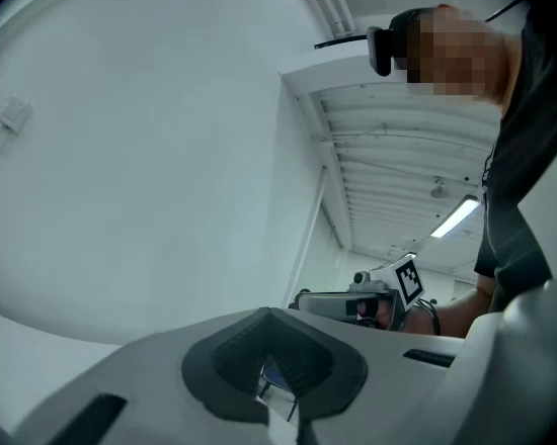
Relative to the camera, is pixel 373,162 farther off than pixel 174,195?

Yep

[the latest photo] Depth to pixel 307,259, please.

232 centimeters

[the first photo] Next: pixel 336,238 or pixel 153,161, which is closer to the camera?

Pixel 153,161

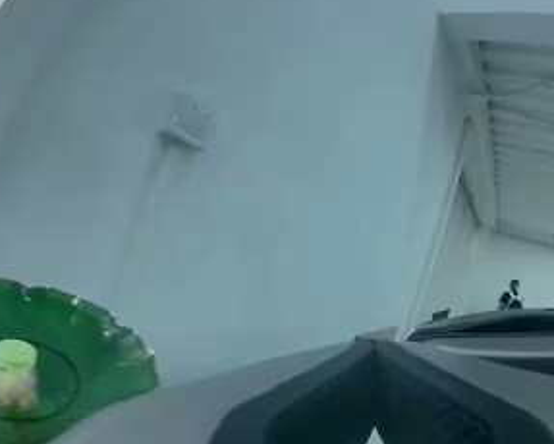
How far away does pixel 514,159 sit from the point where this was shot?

242 centimeters

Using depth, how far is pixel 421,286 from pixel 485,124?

154 centimeters

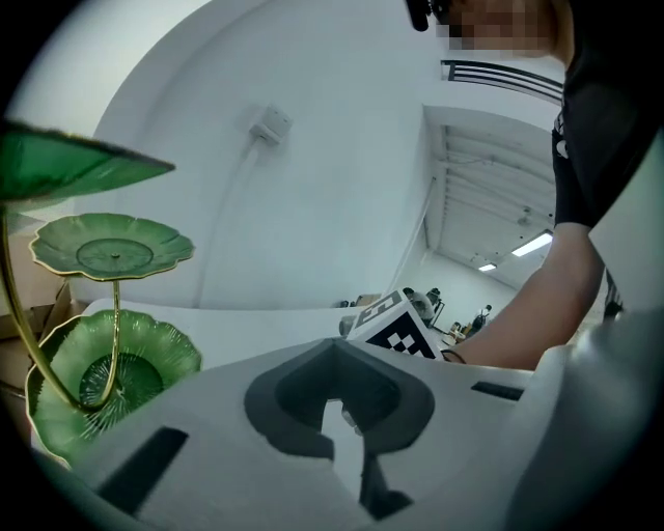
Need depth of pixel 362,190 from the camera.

74 centimeters

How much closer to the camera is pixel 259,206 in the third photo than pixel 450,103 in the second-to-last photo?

114 centimeters

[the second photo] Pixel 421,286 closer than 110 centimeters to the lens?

Nope

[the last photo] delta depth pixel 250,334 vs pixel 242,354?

6 centimeters

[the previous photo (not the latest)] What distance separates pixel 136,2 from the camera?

43 centimeters

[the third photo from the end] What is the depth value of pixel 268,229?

106 centimeters

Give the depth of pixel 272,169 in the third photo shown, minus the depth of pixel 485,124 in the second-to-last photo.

-160 centimeters

